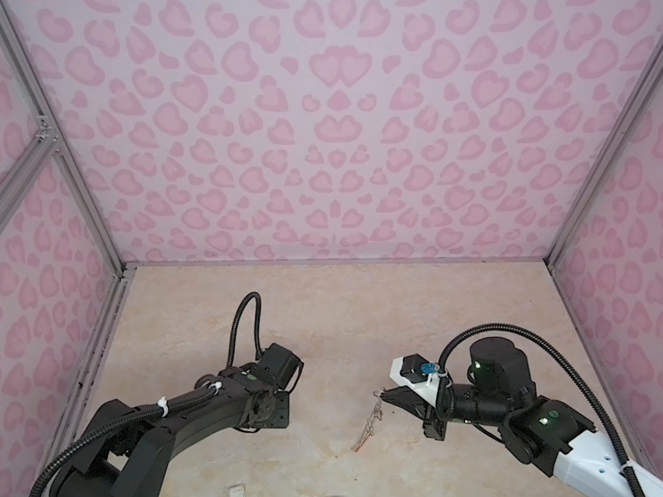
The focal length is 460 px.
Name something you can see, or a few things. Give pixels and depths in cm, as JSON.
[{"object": "aluminium frame post", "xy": [116, 249], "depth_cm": 121.3}]
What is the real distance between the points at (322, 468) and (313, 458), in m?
0.026
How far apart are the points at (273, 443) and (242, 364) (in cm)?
25.6
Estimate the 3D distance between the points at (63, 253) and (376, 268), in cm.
75.4
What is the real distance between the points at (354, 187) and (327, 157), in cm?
10.2
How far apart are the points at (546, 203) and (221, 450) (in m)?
0.953
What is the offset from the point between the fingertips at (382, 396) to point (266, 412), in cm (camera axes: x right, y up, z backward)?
-18.5, -1.9, 3.2
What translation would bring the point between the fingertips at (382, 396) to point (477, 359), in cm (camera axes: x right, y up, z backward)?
10.4, 7.8, 14.0
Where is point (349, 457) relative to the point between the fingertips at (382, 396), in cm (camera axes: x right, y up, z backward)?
-4.2, -15.1, -15.1
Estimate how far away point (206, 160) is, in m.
1.023
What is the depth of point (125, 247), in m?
1.214
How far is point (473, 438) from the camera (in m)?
0.688
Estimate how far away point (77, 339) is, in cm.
108.7
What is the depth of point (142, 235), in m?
1.187
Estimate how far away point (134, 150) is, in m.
1.003
